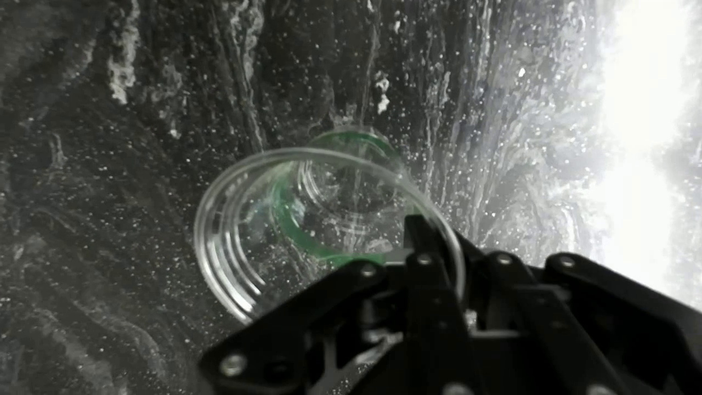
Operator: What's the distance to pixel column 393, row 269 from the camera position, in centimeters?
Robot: 13.0 cm or so.
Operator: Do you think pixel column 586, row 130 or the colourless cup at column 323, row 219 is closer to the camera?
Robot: pixel column 586, row 130
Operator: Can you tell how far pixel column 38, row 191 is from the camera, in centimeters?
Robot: I'd say 23.7 cm.
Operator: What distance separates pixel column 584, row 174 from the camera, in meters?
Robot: Maybe 0.204 m.
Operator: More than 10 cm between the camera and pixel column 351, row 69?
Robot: Yes.
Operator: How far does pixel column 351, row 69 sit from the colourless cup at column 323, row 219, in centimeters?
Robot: Close to 8.5 cm.
